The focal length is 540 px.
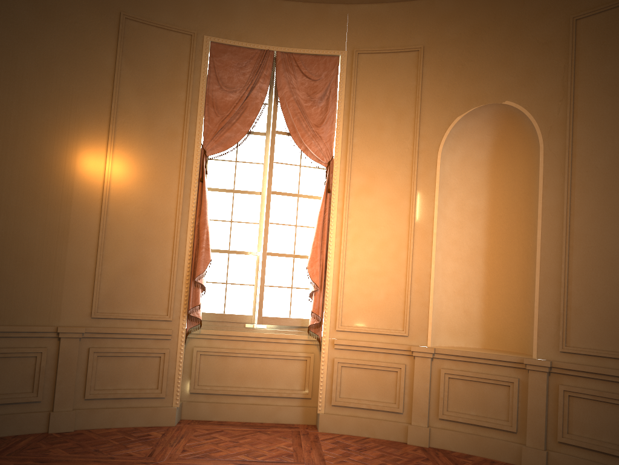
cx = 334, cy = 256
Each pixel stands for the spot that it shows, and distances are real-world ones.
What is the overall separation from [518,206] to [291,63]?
2.66 metres

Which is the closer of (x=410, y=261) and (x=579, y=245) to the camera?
(x=579, y=245)

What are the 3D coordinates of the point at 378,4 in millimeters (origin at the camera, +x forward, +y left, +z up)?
(5406, -448, 2545)

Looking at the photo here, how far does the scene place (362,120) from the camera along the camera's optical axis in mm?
5333

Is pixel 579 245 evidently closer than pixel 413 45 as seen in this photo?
Yes

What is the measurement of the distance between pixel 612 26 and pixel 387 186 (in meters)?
2.27

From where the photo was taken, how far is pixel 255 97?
17.5 feet

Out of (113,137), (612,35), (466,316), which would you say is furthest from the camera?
(466,316)

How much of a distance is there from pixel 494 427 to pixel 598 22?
347cm

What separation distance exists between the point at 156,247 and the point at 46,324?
1.12 meters

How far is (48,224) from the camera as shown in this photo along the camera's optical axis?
458 cm

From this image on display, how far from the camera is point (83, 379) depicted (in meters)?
4.71

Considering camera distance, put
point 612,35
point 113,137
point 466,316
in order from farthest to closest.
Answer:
1. point 466,316
2. point 113,137
3. point 612,35

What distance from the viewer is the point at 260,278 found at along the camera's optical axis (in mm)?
5325

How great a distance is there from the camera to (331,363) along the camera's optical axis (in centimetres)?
518

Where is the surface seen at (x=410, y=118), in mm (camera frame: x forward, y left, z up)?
(5223, -739, 1351)

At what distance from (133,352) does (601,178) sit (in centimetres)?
426

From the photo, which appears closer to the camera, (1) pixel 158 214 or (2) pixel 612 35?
(2) pixel 612 35

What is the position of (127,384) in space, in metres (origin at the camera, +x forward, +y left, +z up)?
(4.88, 1.89, -1.15)

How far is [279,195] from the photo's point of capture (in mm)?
5432

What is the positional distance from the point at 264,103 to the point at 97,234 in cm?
203

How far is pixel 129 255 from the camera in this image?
4928 millimetres

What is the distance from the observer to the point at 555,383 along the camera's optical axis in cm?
435
